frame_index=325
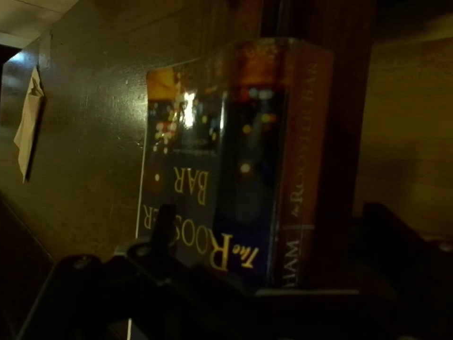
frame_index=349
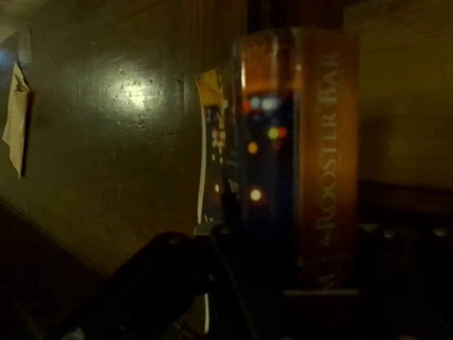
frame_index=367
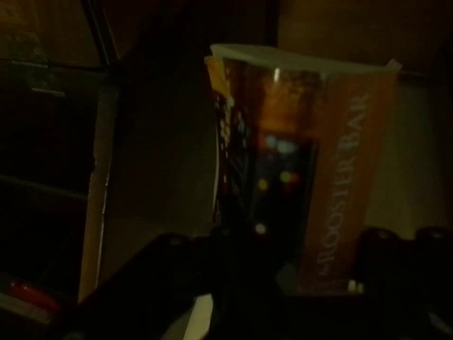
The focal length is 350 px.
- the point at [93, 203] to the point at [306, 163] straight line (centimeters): 24.1
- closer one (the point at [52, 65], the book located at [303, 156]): book located at [303, 156]
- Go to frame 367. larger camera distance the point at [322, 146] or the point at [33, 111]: point at [33, 111]
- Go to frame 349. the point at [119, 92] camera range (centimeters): 33.2
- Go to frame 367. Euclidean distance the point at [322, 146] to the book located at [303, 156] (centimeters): 0.6
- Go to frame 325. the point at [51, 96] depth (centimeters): 50.1
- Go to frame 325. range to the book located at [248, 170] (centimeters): 14.9
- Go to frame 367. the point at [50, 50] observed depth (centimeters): 30.9
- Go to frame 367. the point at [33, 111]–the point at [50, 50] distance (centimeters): 10.9
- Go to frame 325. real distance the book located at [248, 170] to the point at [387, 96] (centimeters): 94.1
